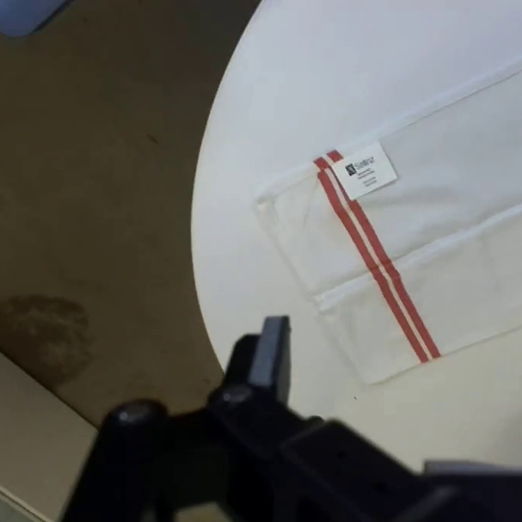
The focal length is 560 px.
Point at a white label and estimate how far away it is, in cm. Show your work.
Position in the image: (363, 171)
Endpoints: (340, 183), (388, 159)
Size in pixels = sqrt((388 - 340)^2 + (183 - 159)^2) = 54 px
Physical size: about 5.1 cm
Depth = focal length * physical size / size in pixels = 560 * 5.1 / 54 = 52.9 cm
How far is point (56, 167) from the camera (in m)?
1.353
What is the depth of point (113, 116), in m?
1.280
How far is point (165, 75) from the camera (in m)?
1.228
